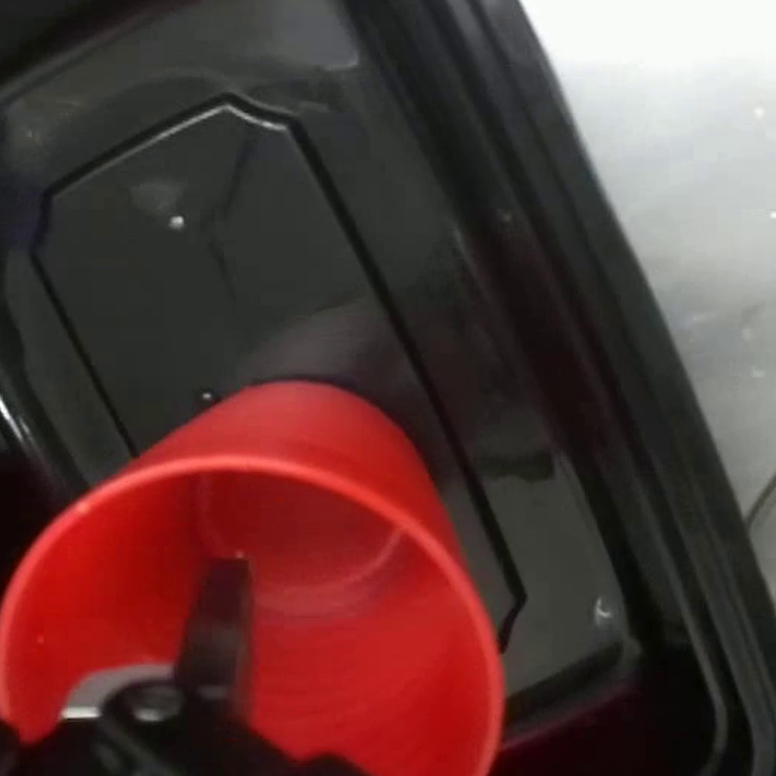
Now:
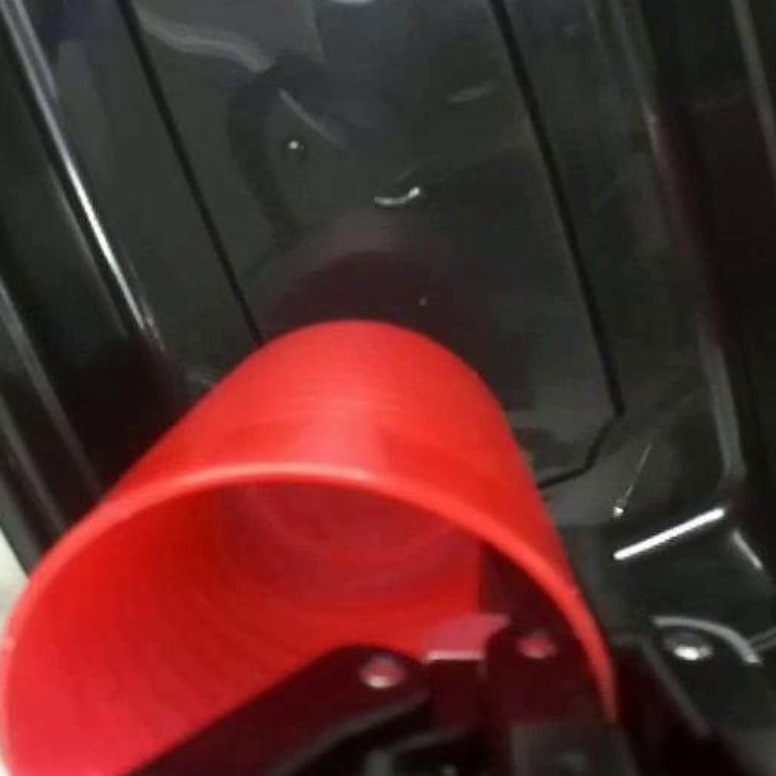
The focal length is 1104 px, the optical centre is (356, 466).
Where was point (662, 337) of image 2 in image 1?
[550, 525]
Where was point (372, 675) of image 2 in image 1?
on the gripper
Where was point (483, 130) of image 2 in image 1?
[368, 357]
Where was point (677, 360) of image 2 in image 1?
[566, 544]
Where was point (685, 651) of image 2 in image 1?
on the gripper
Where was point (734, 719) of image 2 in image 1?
on the gripper
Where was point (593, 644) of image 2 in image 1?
on the gripper
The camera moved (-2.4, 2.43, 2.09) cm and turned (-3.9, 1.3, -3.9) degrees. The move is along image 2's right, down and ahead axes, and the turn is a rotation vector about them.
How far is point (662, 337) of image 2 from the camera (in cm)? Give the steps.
Match in image 1: (550, 525)
Lens distortion: small
Without the rotation = (550, 525) rotated by (3.9, -1.3, 3.9) degrees = (522, 462)
Shift in x = 522 - 662 = -140 px
Pixels from centre = 522 - 356 = 166 px
Depth = (focal length * move right - pixels from centre * move ahead) / shift = (1104 * (-2.4) - 166 * 2.09) / (-140) = (-2649.6 - 346.94) / (-140) = -2996.54 / (-140) = 21.4 cm
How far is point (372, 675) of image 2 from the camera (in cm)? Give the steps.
Match in image 1: it moves with the camera, so can't triangulate
Estimated depth: about 12.0 cm
